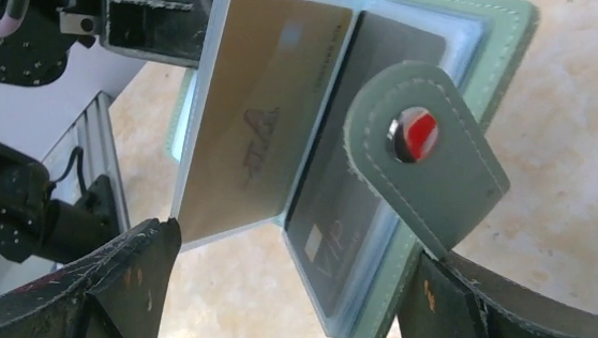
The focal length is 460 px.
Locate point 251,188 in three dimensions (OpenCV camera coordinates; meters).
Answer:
(-0.016, 0.007, 0.158)

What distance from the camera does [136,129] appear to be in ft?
1.945

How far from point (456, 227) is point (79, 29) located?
0.189 meters

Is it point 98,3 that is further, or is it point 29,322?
point 98,3

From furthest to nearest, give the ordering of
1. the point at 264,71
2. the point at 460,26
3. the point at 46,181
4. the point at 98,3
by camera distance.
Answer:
1. the point at 46,181
2. the point at 98,3
3. the point at 264,71
4. the point at 460,26

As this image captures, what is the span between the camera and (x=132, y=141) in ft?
1.928

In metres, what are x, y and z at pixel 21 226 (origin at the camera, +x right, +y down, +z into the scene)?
(-0.253, 0.052, 0.415)

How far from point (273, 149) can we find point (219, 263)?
25.2 cm

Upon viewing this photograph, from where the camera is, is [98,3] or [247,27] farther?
[98,3]

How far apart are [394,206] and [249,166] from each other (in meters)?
0.067

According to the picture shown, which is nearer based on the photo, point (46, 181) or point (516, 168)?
point (516, 168)

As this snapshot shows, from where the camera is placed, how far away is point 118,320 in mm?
102

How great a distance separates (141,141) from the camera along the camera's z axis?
57.0 centimetres

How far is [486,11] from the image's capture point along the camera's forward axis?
103 mm

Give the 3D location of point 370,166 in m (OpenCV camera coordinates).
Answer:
(0.014, -0.001, 0.089)

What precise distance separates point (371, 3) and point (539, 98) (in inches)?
7.03

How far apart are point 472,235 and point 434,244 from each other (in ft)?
0.558

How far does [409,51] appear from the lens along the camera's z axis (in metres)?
0.121

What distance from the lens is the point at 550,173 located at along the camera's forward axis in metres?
0.248

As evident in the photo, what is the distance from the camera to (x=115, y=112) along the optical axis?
66.4 cm

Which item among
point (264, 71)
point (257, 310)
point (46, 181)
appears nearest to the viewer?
point (264, 71)

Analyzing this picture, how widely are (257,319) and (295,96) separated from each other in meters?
0.228

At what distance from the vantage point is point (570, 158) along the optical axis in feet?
0.804
